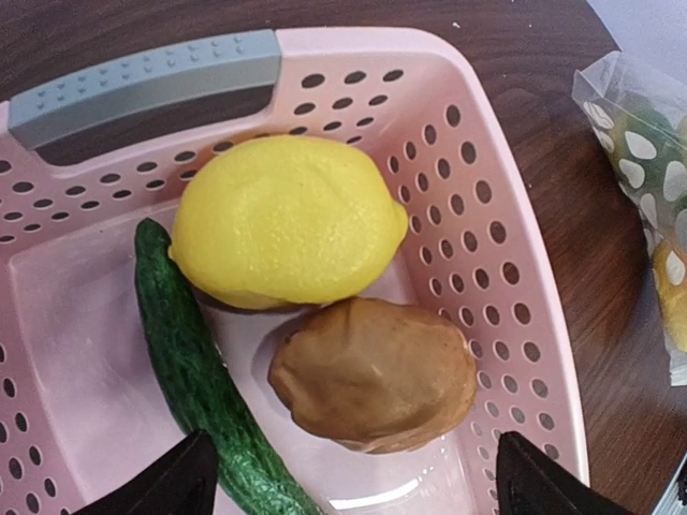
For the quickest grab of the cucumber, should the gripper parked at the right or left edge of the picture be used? left
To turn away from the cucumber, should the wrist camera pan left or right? right
